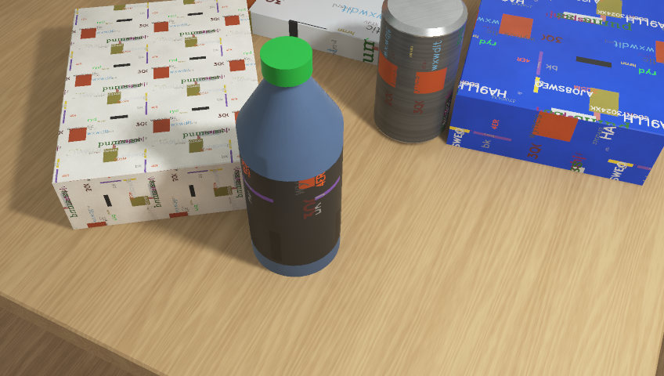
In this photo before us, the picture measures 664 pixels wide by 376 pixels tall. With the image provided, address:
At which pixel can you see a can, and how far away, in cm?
[417,66], 52.8 cm

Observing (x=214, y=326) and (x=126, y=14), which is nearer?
(x=214, y=326)

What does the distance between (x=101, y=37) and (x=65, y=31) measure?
123 millimetres

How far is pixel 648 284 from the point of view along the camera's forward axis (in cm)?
50.7

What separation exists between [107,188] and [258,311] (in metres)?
0.144

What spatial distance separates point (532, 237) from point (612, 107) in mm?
123

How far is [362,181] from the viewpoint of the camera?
0.569m

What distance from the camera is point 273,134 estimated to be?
0.407 m

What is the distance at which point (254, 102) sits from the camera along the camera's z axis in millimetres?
413

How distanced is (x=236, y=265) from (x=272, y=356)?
0.264 ft

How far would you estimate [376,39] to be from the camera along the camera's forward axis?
64.7cm

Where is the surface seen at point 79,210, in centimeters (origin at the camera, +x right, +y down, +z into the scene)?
(-19.1, 1.7, 51.8)

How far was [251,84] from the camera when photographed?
22.05 inches

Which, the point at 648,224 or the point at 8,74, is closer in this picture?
the point at 648,224

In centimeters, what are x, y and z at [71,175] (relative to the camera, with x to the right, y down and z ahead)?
(-18.8, -0.9, 49.4)

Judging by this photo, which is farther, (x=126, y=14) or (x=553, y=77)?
(x=126, y=14)

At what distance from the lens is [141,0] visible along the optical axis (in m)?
0.731

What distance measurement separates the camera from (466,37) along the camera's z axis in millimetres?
695
